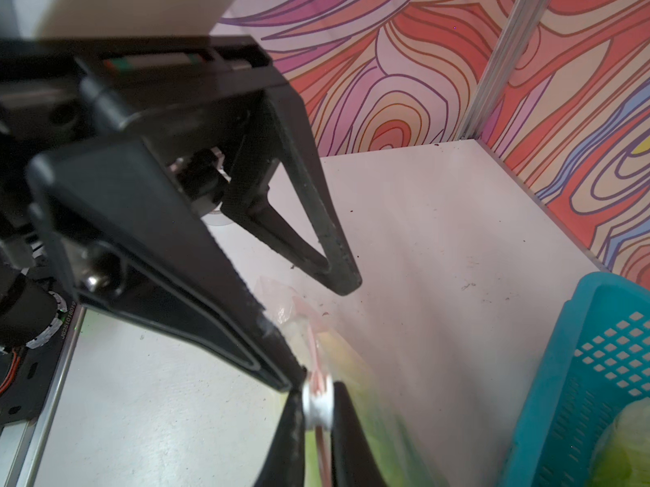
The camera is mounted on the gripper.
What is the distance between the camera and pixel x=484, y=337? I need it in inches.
~13.5 inches.
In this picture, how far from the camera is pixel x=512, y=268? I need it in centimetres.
~41.0 centimetres.
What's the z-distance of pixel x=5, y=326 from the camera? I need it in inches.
~10.5 inches.
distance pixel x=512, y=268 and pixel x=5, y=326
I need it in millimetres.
~620 millimetres.
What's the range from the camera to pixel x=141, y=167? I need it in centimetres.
~6.6 centimetres.
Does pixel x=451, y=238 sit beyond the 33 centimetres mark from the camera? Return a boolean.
True
